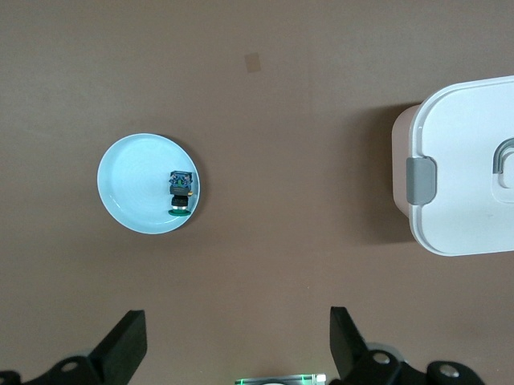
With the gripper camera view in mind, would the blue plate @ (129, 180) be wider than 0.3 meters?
nope
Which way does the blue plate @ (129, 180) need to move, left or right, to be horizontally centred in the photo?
right
